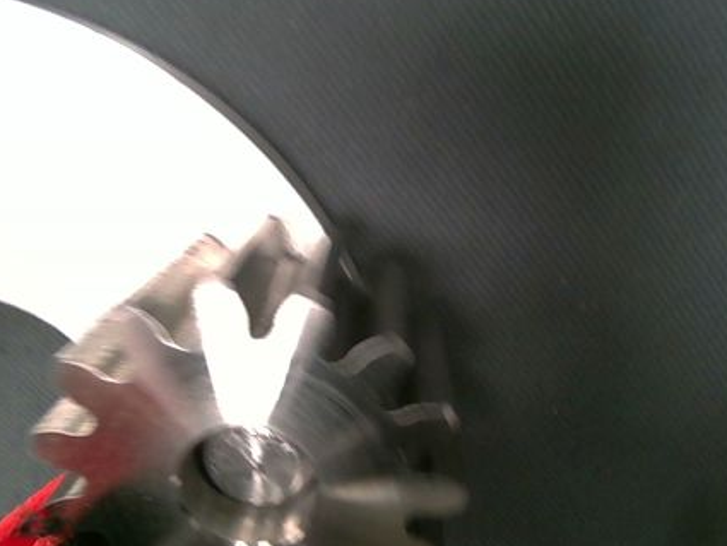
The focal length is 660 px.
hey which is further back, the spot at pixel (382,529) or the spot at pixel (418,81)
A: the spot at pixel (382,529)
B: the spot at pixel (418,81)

B: the spot at pixel (418,81)

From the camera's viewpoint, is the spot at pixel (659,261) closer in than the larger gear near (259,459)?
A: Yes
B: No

B: No

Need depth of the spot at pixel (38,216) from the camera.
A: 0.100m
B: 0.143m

A: 0.100m

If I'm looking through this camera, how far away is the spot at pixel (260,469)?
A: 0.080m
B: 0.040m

A: 0.080m

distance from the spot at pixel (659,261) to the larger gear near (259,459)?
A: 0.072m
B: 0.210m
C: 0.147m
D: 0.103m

A: 0.072m

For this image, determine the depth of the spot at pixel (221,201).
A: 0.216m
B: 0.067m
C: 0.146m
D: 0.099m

D: 0.099m

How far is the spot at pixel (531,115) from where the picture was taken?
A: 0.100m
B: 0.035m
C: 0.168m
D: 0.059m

A: 0.100m

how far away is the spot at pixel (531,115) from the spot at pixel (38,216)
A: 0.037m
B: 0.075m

B: 0.075m

